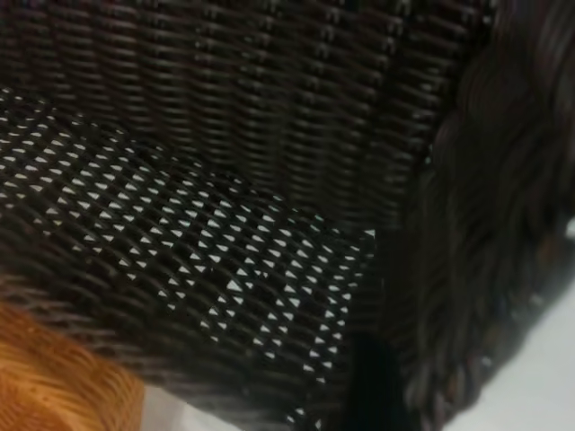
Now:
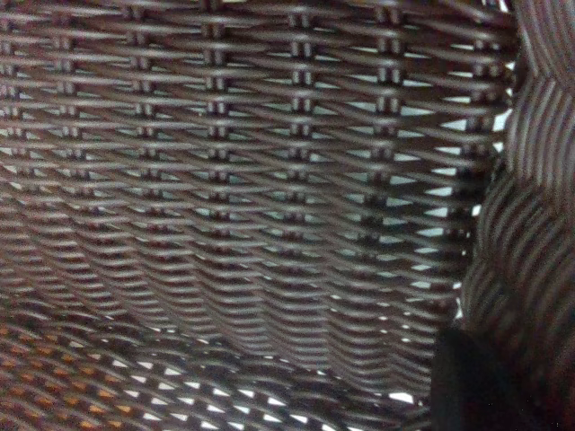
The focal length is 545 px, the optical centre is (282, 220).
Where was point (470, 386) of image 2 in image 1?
on the gripper
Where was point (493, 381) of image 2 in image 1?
on the gripper
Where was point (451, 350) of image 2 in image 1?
on the gripper
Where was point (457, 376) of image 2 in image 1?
on the gripper
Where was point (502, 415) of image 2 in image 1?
on the gripper
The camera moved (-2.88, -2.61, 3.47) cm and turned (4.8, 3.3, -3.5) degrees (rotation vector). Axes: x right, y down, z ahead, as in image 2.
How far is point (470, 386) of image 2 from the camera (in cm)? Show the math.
Match in image 1: it moves with the camera, so can't triangulate
Depth ~ 9.8 cm
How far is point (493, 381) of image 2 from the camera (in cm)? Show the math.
Match in image 1: it moves with the camera, so can't triangulate
Depth ~ 9.9 cm
